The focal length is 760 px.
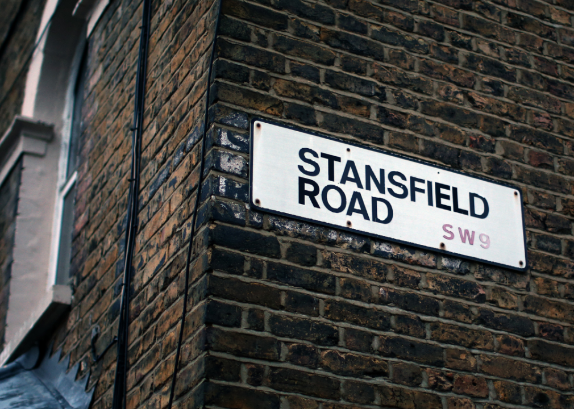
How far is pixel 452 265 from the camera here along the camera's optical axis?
11.6ft

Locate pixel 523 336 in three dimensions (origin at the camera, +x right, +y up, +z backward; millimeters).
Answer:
(1100, -613, -3543)

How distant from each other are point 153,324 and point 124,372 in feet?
1.23

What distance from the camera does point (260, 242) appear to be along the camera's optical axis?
124 inches

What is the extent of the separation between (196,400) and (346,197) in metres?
1.14

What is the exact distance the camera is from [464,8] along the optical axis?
4152 mm

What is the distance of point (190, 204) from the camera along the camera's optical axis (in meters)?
3.28

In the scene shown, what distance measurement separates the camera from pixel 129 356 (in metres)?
3.63

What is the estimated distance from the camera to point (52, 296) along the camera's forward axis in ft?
15.2

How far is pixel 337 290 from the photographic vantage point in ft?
10.6

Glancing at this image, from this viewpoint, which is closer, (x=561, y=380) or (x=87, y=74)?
(x=561, y=380)

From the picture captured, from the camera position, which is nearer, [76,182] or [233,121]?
[233,121]

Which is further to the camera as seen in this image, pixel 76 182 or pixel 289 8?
pixel 76 182

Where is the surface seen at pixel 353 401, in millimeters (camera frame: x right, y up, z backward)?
(266, -793, -3053)

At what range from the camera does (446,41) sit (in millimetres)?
4016

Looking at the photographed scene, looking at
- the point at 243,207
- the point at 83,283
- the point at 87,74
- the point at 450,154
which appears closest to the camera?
the point at 243,207

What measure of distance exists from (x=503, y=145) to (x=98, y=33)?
117 inches

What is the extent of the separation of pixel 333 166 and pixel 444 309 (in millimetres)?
814

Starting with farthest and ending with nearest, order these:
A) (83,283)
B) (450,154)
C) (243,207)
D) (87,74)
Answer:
(87,74) > (83,283) > (450,154) > (243,207)

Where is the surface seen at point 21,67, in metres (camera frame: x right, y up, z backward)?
(-2.40, 1.24, -6.88)

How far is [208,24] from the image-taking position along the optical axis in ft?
11.5

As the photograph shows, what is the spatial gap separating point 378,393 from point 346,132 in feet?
3.91

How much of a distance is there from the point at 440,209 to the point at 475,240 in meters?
0.23
